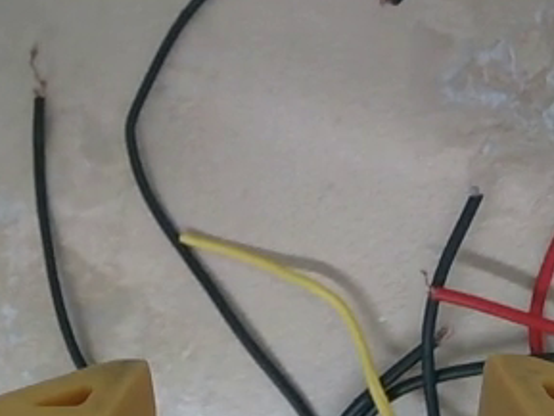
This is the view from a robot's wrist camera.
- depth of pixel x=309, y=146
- 21.3 cm.
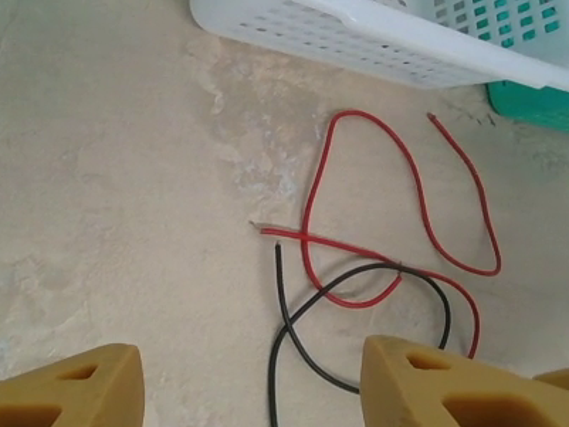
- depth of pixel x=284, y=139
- 32.7 cm.
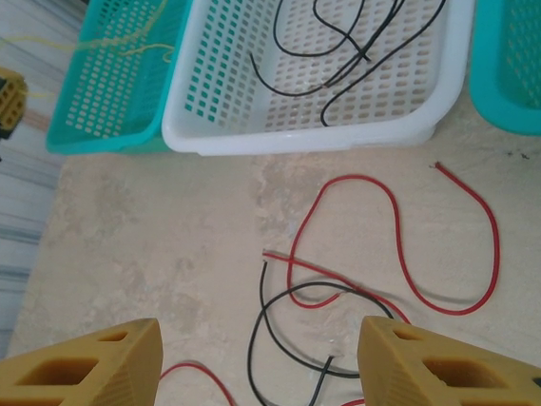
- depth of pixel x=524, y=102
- 22.9 cm.
